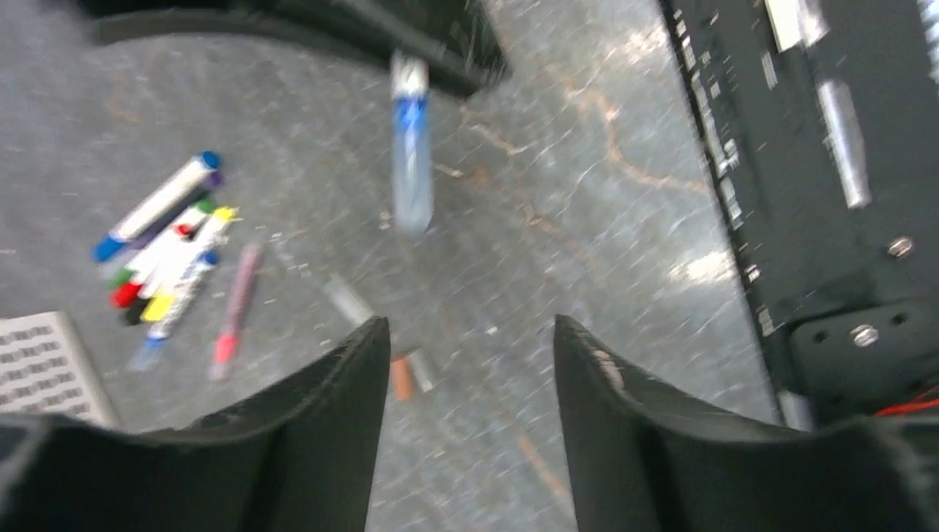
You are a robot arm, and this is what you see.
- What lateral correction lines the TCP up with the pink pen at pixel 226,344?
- Left by 20.0 cm.
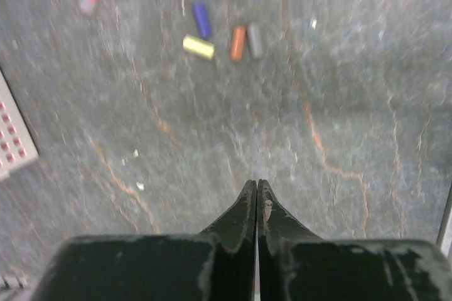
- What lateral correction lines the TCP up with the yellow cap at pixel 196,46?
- Left by 6.3 cm.
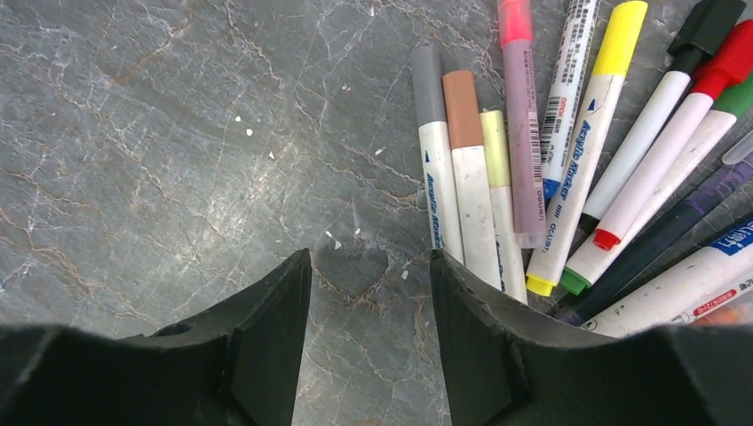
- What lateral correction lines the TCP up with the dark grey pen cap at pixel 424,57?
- Right by 2.2 cm.
